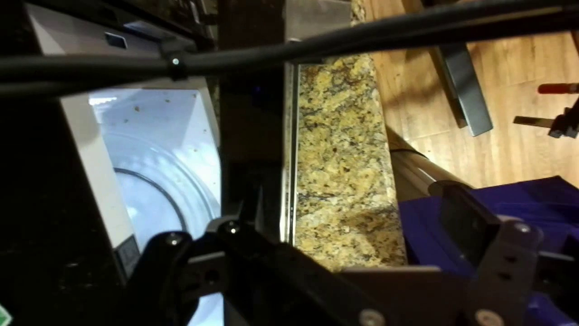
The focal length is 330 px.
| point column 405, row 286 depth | 9 centimeters. |
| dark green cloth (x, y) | No dark green cloth in this image. |
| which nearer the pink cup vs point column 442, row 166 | Not in this picture. |
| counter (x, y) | column 344, row 158 |
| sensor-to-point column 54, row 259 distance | 17 centimeters. |
